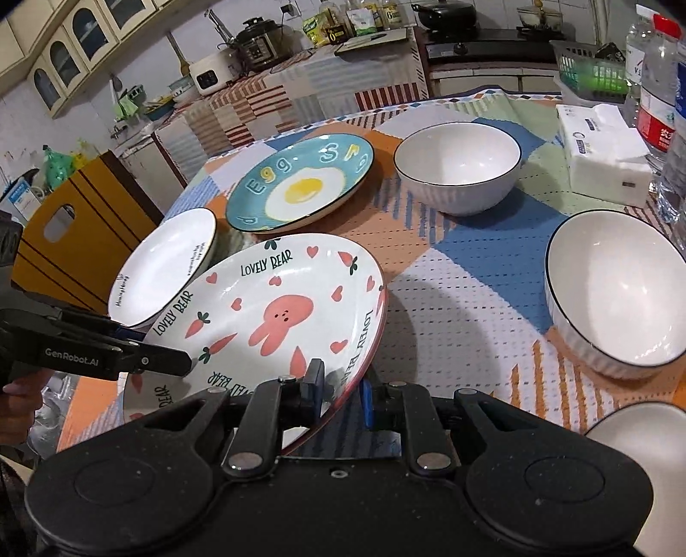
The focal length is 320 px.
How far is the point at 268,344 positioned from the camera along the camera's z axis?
0.210 metres

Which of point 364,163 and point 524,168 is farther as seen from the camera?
point 364,163

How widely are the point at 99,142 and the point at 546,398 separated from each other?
2815 mm

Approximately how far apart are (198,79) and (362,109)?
2.846ft

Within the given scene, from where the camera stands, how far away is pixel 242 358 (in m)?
0.211

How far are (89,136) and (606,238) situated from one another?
281.5cm

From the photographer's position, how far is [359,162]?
37.2 centimetres

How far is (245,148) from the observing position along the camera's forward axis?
59.0 centimetres

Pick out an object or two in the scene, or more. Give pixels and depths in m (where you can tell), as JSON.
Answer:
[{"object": "blue fried-egg plate", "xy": [300, 187], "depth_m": 0.399}, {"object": "tissue pack", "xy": [600, 150]}, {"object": "green basket", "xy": [596, 71]}, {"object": "white sun plate", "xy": [167, 266], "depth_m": 0.412}]

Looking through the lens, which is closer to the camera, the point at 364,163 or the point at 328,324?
the point at 328,324

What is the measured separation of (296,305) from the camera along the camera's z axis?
220 mm

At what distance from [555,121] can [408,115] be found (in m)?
0.236

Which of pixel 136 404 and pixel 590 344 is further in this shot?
pixel 136 404

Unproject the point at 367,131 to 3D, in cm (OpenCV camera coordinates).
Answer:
(4.7, -26.3, 45.2)

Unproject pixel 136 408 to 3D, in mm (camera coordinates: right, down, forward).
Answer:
(-138, 75, 178)

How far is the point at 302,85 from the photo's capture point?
3.519 ft

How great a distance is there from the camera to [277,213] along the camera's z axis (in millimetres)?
381

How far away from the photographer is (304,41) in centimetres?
121.8
